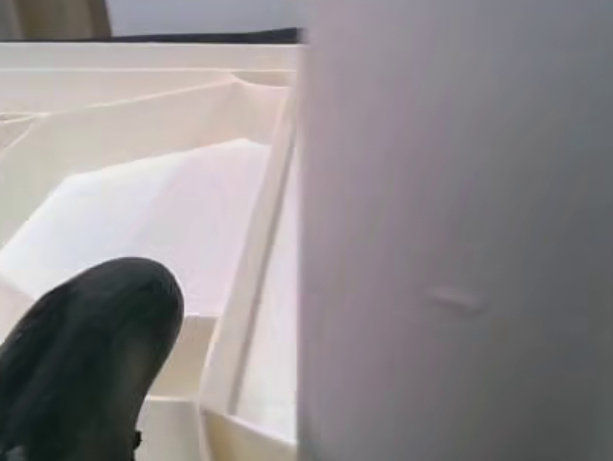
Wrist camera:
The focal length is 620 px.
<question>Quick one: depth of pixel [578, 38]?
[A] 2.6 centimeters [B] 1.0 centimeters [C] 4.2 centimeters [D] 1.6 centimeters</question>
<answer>C</answer>
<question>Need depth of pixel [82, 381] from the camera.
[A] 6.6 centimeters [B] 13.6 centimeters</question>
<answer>A</answer>
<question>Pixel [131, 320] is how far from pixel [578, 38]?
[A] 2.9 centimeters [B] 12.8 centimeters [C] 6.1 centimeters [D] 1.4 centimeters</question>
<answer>C</answer>
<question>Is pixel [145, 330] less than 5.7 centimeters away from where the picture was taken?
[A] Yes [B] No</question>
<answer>B</answer>
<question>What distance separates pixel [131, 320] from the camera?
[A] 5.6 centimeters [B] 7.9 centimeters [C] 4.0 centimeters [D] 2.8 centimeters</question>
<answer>B</answer>
